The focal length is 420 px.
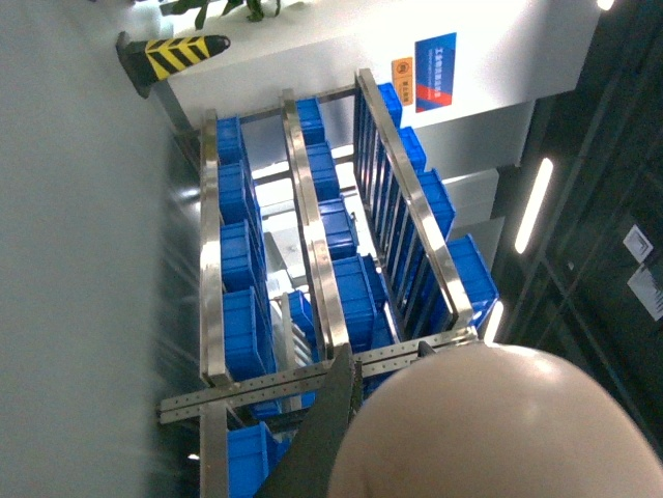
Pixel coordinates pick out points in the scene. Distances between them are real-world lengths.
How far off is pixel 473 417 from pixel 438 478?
0.012m

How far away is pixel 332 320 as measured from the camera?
1.822 metres

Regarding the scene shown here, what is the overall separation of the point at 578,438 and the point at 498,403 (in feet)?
0.042

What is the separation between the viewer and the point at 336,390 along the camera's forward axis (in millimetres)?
96

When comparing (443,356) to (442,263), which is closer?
(443,356)

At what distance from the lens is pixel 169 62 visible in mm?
2601

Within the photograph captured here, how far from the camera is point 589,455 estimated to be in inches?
2.55

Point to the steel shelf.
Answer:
[310,239]

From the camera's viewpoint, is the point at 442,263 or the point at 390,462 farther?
the point at 442,263

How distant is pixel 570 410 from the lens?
70mm

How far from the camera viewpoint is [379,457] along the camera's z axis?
7.4 centimetres

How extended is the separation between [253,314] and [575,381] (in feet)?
6.449

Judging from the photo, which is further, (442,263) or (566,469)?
(442,263)

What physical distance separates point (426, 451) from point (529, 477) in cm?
1.6

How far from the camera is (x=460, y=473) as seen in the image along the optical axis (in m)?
0.067

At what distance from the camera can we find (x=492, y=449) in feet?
0.220

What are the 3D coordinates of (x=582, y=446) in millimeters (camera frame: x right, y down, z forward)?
(38, 30, 65)

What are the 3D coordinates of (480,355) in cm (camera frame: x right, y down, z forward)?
(2.7, 2.0, 8.2)
